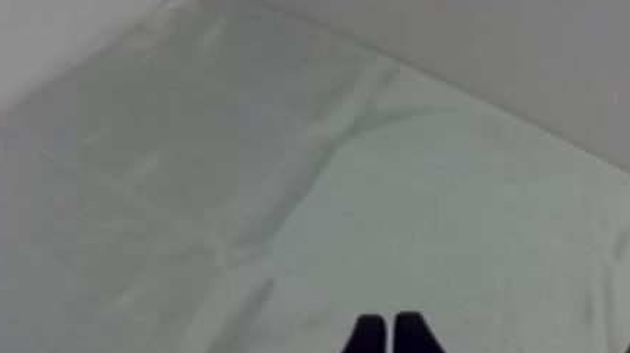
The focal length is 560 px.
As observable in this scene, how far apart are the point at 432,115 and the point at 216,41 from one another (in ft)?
0.831

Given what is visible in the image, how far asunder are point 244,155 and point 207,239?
103 millimetres

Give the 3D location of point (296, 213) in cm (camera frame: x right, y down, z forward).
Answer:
(-1.4, 2.8, 42.6)

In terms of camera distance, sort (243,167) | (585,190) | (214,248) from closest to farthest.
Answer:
(214,248)
(243,167)
(585,190)

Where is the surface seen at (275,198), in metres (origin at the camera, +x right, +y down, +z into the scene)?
(-0.031, 0.017, 0.434)

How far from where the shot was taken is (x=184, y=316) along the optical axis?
0.330 meters

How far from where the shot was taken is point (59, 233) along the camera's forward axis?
35.5 centimetres

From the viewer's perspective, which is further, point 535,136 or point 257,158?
point 535,136

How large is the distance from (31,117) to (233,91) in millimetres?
198

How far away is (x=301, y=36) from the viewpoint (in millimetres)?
656

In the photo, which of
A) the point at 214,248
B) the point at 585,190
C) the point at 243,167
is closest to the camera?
the point at 214,248

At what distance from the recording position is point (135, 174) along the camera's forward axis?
16.53 inches

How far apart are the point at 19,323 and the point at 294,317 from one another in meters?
0.174

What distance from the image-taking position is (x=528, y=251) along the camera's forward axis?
456 millimetres

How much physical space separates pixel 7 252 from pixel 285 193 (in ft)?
0.714

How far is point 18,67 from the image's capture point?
0.440 metres

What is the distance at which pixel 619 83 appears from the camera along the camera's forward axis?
58.7cm

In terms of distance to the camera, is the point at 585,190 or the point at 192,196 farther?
the point at 585,190

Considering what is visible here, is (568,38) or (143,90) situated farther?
(568,38)

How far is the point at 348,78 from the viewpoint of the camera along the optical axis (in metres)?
0.607

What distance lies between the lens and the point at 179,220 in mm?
394

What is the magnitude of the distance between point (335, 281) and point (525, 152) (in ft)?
1.028

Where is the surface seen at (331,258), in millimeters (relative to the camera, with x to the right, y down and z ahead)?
(12, 58, 397)
